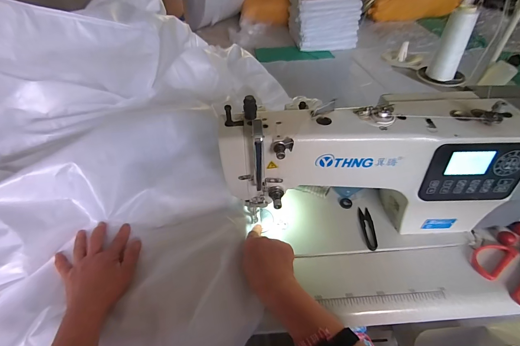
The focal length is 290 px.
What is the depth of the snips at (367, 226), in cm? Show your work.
Endpoints: (360, 208), (372, 251)
Physical span: about 8.7 cm
Span in the image = sqrt((372 - 360)^2 + (251 - 208)^2) = 45 px
Distance from the camera = focal length * physical span / span in the image = 290 * 8.7 / 45 = 56.1 cm
